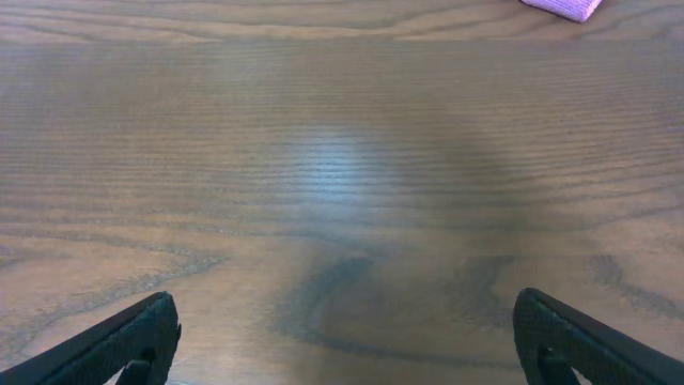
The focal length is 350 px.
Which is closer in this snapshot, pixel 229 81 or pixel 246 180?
pixel 246 180

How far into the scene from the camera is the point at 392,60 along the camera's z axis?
266 mm

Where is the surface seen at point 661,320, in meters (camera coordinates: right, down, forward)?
(0.164, 0.066, 0.175)

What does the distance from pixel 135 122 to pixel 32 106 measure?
0.079 m

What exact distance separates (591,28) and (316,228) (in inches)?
11.19

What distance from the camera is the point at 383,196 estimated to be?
0.209 m

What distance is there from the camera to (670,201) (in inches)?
8.17

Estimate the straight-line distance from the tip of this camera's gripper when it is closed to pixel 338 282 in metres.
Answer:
0.091

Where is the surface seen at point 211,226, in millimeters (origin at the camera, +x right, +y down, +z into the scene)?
(-74, 20, 200)

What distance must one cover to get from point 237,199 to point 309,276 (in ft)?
0.212

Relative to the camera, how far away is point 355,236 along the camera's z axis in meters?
0.197

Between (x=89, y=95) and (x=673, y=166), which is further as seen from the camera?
(x=89, y=95)

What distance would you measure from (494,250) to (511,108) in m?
0.110

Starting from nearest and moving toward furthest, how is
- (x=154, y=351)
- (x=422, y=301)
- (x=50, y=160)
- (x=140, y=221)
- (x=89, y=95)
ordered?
1. (x=154, y=351)
2. (x=422, y=301)
3. (x=140, y=221)
4. (x=50, y=160)
5. (x=89, y=95)

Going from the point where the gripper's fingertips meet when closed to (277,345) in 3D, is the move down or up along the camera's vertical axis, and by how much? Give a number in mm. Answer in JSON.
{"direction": "down", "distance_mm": 41}

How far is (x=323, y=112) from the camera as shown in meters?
0.241

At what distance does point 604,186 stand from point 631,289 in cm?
6.3

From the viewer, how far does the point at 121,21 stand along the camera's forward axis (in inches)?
11.36

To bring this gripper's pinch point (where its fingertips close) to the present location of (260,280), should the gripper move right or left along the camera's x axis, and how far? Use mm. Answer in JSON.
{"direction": "left", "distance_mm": 42}

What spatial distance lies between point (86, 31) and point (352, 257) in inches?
11.33

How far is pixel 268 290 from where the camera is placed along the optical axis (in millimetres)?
182

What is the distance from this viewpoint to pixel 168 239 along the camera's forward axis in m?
0.196

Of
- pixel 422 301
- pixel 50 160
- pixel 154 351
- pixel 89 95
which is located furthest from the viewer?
pixel 89 95

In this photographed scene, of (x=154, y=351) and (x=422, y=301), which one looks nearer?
(x=154, y=351)

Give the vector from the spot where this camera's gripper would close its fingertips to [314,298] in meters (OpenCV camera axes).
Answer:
(-0.012, 0.021, 0.086)

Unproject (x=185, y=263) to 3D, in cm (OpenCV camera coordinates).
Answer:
(-8.4, 4.0, 18.9)

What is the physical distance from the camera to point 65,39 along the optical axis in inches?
10.95
